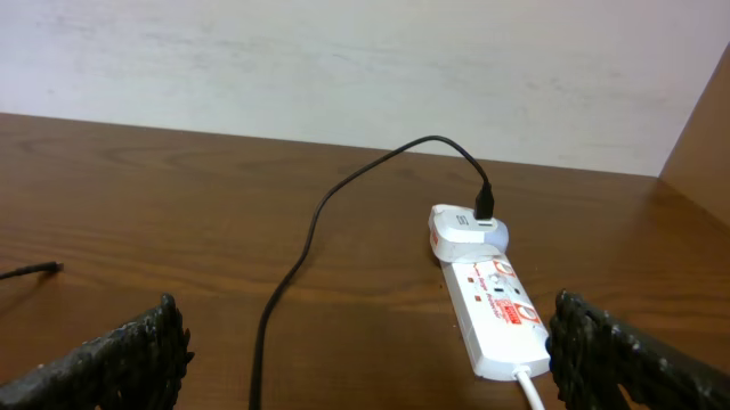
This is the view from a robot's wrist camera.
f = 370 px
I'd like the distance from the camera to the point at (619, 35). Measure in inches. ~21.4 in
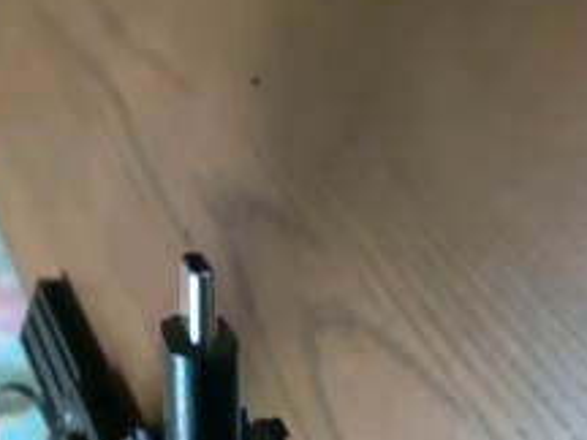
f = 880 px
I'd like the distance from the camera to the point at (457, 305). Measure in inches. ~14.0 in
